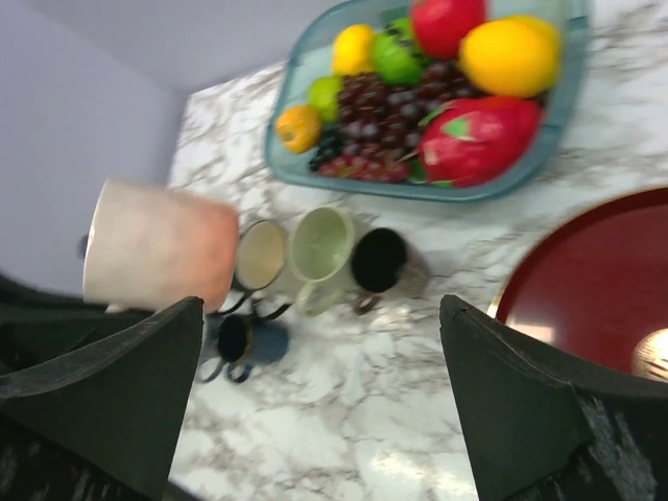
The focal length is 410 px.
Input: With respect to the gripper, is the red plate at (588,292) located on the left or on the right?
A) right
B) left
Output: A) right
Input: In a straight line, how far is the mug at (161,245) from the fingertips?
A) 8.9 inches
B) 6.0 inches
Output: B) 6.0 inches
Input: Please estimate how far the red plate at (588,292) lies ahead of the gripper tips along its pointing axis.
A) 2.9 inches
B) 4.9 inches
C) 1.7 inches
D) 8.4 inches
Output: B) 4.9 inches
